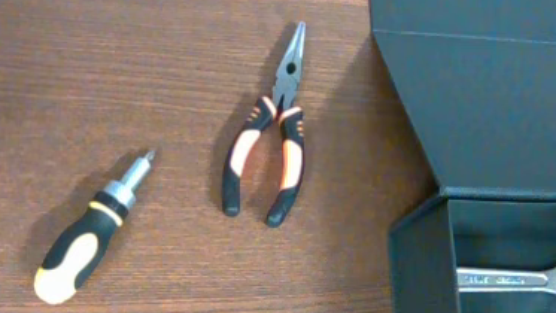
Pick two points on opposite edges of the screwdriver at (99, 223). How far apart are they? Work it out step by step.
True size ≈ 11.9 cm
Edges: (41, 299), (154, 153)
Size in the image = √((154 - 41)² + (299 - 153)²) = 185 px
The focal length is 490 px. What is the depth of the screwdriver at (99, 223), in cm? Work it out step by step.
Depth = focal length · true size / size in the image = 490 · 11.9 / 185 = 31.5 cm
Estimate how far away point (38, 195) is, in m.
0.33
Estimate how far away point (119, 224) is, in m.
0.31
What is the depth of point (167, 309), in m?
0.32
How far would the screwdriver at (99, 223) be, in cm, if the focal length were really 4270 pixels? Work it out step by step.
Depth = focal length · true size / size in the image = 4270 · 11.9 / 185 = 274.7 cm
